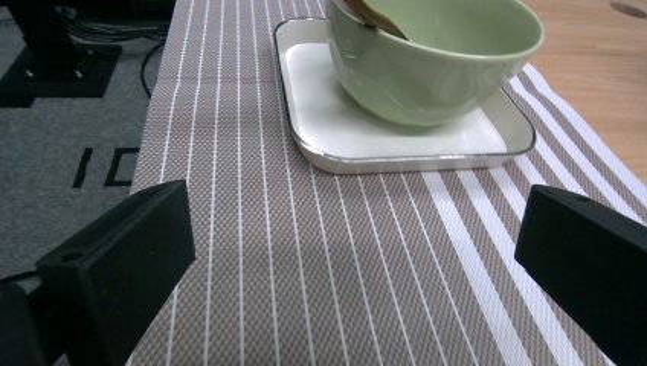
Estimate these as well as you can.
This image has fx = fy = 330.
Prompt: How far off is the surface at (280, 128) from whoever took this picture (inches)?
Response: 7.9 inches.

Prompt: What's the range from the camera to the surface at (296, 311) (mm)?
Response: 134 millimeters.

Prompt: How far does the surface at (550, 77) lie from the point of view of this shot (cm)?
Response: 29.0 centimeters.

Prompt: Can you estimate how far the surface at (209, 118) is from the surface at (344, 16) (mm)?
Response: 97 millimeters.

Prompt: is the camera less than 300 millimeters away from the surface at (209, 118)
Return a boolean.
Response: True

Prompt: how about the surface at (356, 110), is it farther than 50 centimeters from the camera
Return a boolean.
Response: False

